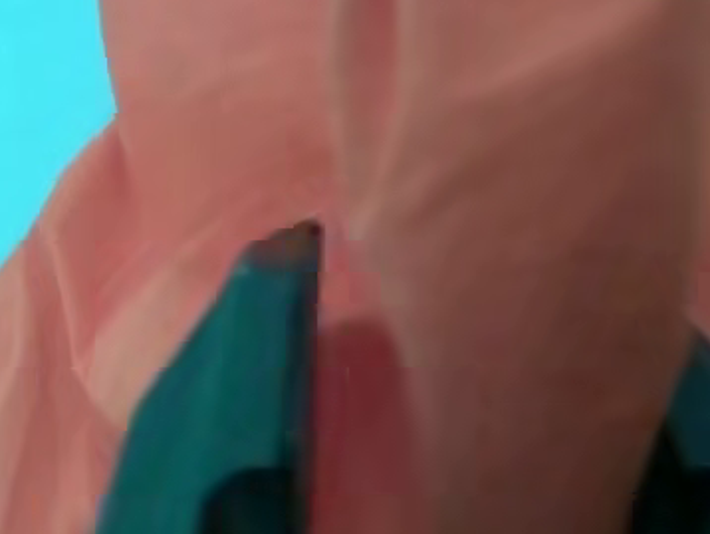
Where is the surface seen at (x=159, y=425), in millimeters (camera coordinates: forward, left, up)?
(69, 17, -14)

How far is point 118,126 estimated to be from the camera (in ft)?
0.476

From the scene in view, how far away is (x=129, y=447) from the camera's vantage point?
68mm

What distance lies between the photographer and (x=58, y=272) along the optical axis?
5.68 inches

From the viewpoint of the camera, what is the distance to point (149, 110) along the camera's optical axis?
0.452ft

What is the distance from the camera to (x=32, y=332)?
0.143 meters

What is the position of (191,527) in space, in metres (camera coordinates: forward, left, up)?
(0.061, 0.013, -0.020)

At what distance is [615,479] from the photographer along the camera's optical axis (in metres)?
0.068

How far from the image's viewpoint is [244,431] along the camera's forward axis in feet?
0.215

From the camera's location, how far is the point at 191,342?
73 millimetres

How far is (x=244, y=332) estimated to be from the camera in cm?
7.1

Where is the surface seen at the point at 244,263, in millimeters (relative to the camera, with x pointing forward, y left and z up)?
(76, 11, 1)
